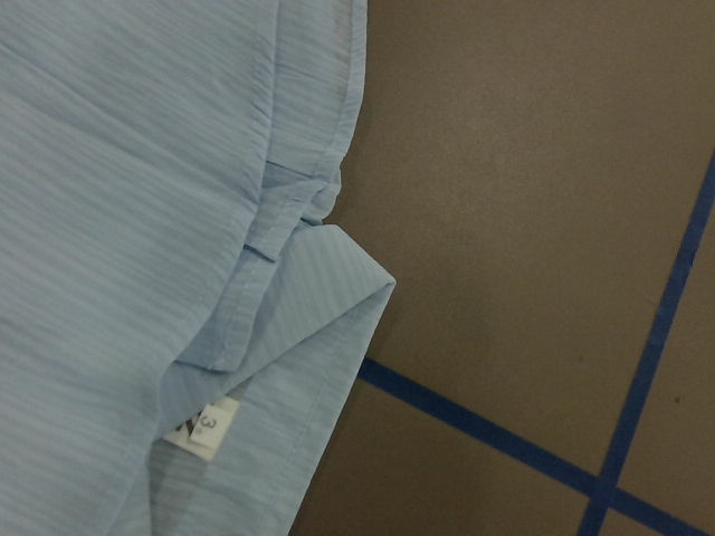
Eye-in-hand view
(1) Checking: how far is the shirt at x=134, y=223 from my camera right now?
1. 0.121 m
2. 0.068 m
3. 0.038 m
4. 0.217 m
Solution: 4
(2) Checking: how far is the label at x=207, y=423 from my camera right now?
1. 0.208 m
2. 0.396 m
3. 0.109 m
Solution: 1
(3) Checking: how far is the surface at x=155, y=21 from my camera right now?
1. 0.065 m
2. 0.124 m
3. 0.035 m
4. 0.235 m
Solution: 4
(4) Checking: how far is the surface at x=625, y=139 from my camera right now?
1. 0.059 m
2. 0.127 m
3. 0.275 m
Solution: 3
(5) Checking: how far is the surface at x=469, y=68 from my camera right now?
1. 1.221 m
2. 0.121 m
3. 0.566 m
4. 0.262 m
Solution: 4
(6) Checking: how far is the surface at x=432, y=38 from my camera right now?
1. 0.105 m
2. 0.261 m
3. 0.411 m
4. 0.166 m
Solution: 2
